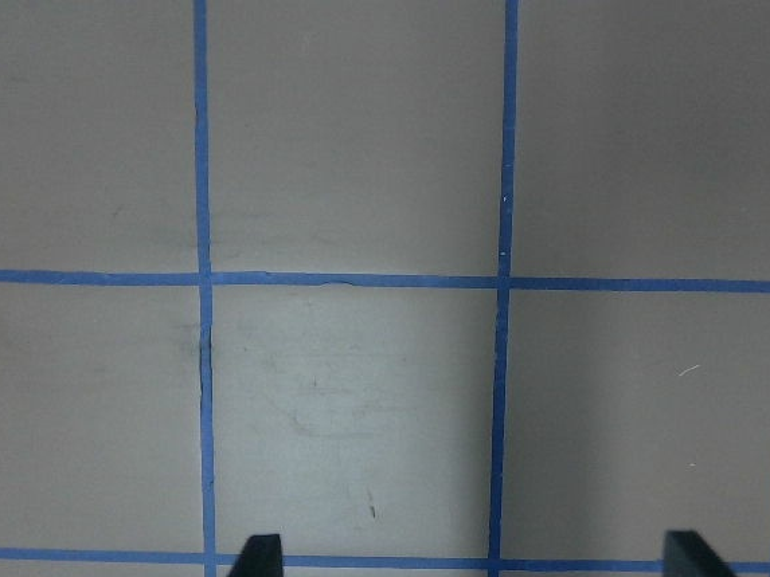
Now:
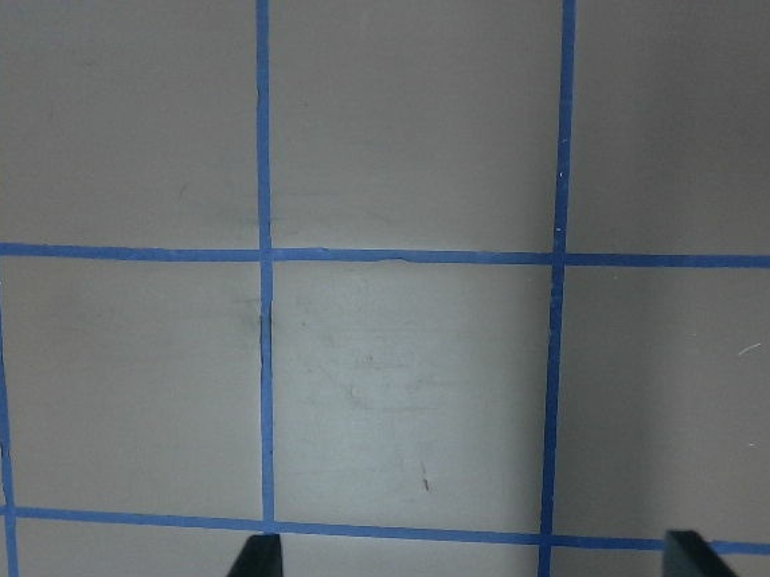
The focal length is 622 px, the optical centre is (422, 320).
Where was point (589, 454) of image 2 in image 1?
[535, 477]
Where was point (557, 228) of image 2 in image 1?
[501, 252]
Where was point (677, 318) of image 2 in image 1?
[620, 341]
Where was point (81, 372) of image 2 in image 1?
[8, 402]
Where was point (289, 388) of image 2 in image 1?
[230, 416]
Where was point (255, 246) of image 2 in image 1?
[194, 269]
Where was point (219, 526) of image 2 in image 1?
[158, 560]
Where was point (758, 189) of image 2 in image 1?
[696, 215]
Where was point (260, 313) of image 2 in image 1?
[199, 338]
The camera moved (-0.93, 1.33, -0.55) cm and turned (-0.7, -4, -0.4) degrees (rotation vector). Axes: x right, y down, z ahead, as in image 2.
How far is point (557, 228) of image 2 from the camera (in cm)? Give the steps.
In image 1: (501, 252)
Lens distortion: small
Without the rotation = (501, 252) rotated by (0.7, 4, 0.4) degrees = (546, 244)
Shift in y = 244 - 228 = 16 px
Pixels from centre = 244 - 320 = -76 px
Depth = (focal length * move down - pixels from centre * move ahead) / shift = (622 * 1.33 - (-76) * (-0.55)) / 16 = (827.26 - 41.8) / 16 = 785.46 / 16 = 49.1 cm
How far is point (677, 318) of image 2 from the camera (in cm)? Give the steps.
In image 1: (620, 341)
Lens distortion: small
Without the rotation = (620, 341) rotated by (0.7, 4, 0.4) degrees = (669, 335)
Shift in y = 335 - 318 = 17 px
Pixels from centre = 335 - 320 = 15 px
Depth = (focal length * move down - pixels from centre * move ahead) / shift = (622 * 1.33 - 15 * (-0.55)) / 17 = (827.26 - (-8.25)) / 17 = 835.51 / 17 = 49.1 cm
